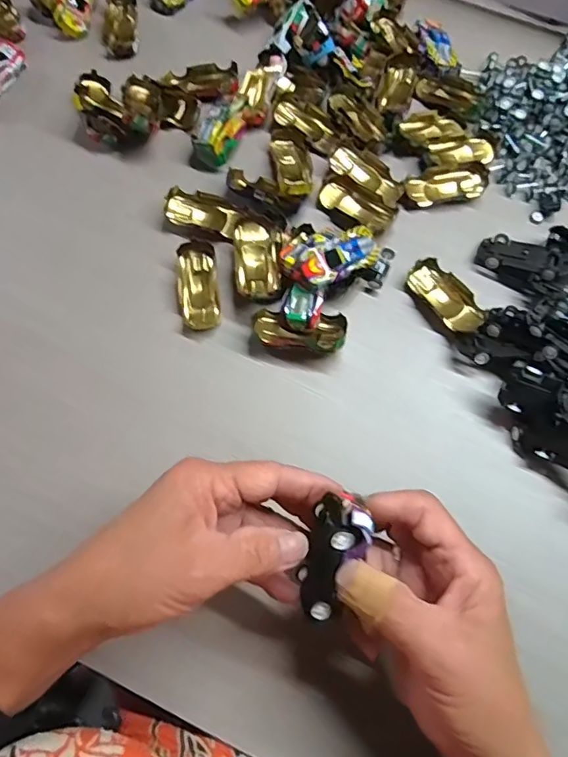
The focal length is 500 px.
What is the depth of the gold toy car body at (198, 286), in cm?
35.5
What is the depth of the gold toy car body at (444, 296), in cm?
36.0
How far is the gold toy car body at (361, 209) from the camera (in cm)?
38.7
